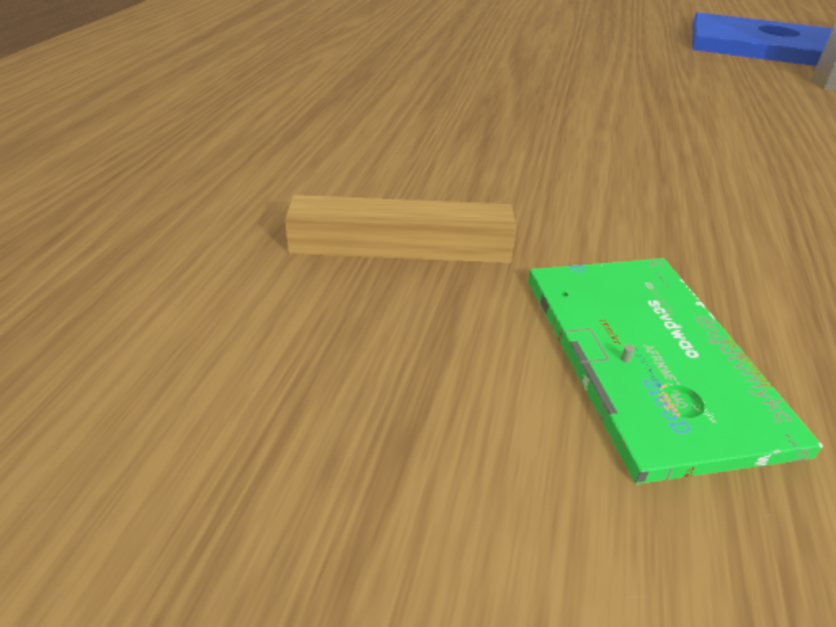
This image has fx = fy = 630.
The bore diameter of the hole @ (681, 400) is 1.9 centimeters.
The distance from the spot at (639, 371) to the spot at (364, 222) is 16.0 centimeters.
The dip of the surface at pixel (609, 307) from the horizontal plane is 0°.
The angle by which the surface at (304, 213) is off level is 2°.
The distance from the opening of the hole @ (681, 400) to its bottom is 0.4 centimeters.
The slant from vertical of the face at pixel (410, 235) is 0°.
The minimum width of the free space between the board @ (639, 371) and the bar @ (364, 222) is 1.8 centimeters.
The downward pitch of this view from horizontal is 40°.
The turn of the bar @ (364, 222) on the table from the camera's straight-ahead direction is 89°.
